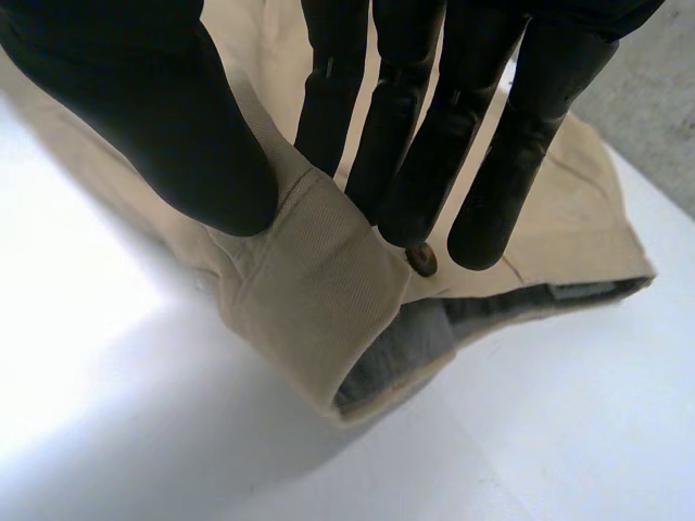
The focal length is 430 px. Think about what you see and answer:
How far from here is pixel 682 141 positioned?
0.543 m

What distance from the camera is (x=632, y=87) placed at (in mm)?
564

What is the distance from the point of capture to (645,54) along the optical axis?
0.544 meters

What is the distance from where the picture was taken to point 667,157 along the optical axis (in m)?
0.559

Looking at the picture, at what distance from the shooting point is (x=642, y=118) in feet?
1.857
